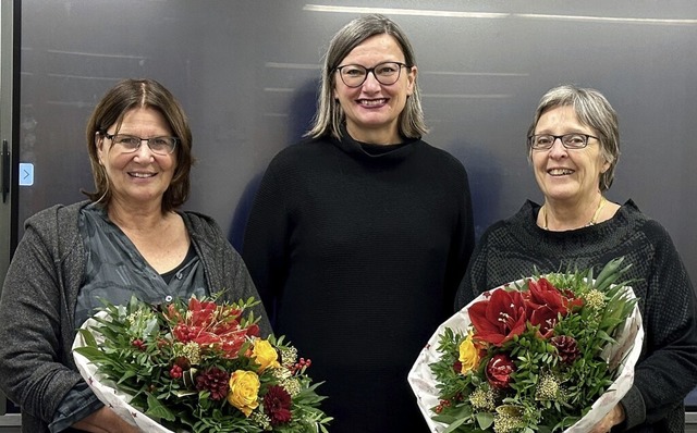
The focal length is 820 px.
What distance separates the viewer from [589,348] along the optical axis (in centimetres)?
166

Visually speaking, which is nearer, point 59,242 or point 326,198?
point 59,242

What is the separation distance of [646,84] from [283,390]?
186cm

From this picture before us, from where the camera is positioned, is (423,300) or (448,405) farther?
(423,300)

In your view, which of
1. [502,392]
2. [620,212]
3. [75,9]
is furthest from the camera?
[75,9]

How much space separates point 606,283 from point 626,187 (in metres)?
1.21

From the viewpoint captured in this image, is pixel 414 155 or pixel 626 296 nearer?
pixel 626 296

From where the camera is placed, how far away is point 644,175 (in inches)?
113

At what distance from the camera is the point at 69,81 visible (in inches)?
105

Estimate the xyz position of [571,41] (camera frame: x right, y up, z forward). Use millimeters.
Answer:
(768, 603, 2818)

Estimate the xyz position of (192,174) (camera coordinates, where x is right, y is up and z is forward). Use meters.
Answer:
(-0.52, 0.14, 2.73)

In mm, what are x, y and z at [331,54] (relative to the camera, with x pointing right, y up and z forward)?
(-49, 467, 2361)

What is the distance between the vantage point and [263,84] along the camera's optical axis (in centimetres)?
273

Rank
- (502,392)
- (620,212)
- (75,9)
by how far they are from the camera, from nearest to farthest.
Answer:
(502,392)
(620,212)
(75,9)

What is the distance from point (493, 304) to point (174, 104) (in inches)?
36.0

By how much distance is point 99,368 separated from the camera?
1.60m

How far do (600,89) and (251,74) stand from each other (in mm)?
1203

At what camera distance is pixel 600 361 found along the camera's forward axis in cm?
168

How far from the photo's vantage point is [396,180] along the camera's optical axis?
2387 millimetres

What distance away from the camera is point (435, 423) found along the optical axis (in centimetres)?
175

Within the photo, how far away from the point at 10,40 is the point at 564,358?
78.3 inches

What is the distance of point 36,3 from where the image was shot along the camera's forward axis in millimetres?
2631

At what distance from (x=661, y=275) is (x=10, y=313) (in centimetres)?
152
